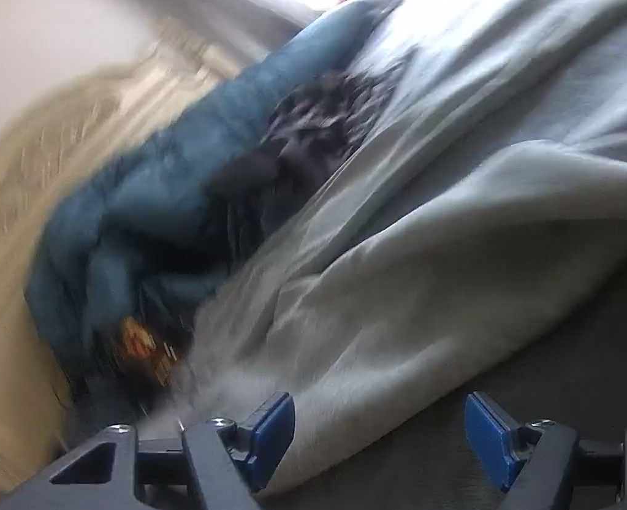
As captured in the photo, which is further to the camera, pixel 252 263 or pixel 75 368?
pixel 75 368

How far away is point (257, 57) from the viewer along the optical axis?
7.148ft

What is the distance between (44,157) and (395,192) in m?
1.380

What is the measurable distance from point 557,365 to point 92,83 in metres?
1.814

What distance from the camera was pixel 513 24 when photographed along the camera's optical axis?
37.6 centimetres

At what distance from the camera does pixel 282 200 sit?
0.688 m

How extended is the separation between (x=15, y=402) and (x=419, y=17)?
132.2cm

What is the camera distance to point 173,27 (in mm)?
1889

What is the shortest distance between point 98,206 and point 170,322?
46.1 cm

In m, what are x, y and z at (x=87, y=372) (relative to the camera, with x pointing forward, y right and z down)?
(0.923, -0.517, 0.249)

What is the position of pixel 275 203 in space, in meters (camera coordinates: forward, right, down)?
(0.690, -0.058, -0.078)

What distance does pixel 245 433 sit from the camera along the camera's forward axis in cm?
9.3

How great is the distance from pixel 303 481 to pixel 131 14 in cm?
226.3

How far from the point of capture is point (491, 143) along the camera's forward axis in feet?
0.942

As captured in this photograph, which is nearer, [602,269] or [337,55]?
[602,269]

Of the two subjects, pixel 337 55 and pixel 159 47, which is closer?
pixel 337 55

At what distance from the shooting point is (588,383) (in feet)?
0.412

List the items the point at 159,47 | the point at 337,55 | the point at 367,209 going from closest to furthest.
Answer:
the point at 367,209 < the point at 337,55 < the point at 159,47

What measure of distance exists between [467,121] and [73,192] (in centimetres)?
115.0

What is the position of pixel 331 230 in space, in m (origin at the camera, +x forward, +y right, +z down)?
(0.458, 0.017, -0.025)

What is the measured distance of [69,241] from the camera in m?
1.015

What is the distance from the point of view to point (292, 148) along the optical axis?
0.651 meters

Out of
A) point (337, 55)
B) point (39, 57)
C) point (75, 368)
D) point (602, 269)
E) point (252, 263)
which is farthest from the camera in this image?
point (39, 57)
